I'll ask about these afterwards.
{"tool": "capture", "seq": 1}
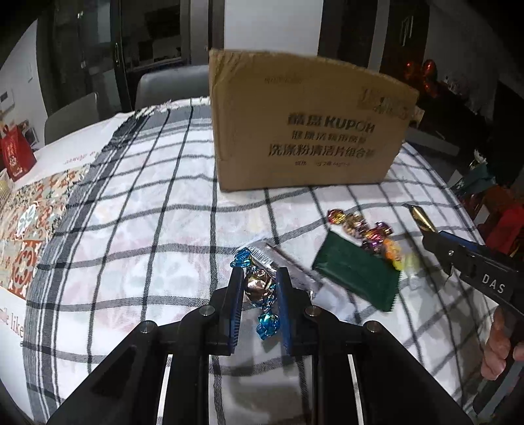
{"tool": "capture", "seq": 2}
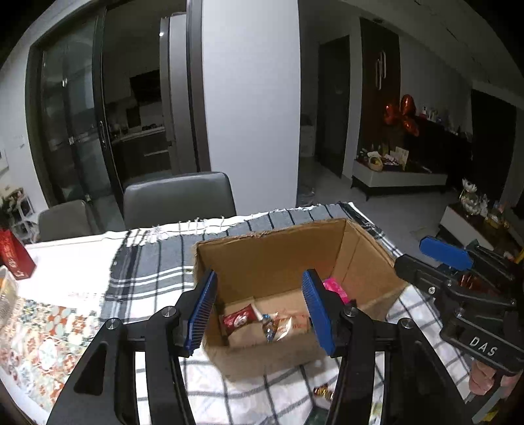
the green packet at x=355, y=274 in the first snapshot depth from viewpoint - 15.6cm
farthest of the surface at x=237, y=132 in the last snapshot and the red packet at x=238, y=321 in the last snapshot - the surface at x=237, y=132 in the last snapshot
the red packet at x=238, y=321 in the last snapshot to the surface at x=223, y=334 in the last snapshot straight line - 3.3cm
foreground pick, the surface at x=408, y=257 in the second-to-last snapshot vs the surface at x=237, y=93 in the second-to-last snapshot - the surface at x=237, y=93 in the second-to-last snapshot
